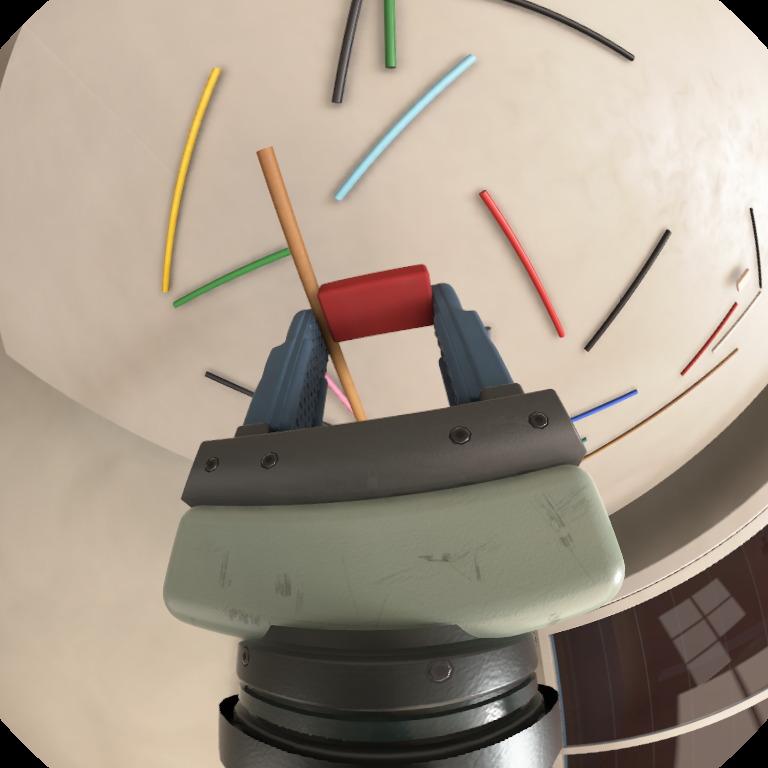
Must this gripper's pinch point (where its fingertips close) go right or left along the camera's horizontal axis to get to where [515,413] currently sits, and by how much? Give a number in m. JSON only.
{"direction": "right", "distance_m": 0.033}

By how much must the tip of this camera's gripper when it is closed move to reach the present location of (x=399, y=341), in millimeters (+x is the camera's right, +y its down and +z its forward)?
(18, -8, 137)

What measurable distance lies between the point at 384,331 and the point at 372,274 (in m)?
0.027

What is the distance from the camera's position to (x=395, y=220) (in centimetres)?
21.0

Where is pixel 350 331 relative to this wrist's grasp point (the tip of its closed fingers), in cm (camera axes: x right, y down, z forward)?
(-1.2, 0.7, -0.9)

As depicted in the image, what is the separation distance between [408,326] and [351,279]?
34mm

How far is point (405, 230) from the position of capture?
0.216m

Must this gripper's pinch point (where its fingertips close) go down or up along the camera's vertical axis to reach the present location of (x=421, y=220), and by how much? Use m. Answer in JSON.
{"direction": "up", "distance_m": 0.093}

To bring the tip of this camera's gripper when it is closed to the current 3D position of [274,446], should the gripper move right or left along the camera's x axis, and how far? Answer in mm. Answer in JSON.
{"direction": "left", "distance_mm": 22}

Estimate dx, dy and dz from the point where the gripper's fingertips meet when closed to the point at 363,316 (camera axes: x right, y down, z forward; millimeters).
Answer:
(-5, 1, -14)

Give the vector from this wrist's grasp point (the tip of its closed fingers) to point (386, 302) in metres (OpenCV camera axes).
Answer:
(0.005, -0.004, -0.019)

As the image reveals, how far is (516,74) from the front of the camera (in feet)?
0.408

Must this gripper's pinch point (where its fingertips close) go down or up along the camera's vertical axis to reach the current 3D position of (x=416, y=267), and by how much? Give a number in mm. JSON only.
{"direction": "up", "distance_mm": 19}

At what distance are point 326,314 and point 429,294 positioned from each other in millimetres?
47

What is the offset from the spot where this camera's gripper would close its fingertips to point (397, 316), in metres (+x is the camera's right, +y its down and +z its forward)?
(0.010, 0.001, -0.014)

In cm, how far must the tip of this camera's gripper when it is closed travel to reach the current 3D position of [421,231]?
11.3

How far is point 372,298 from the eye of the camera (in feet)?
0.427

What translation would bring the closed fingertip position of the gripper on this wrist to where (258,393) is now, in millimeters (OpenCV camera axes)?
(-40, 35, -49)

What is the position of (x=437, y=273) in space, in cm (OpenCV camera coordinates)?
(4.4, -9.2, 24.1)

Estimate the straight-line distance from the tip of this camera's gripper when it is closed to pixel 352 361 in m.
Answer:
0.153
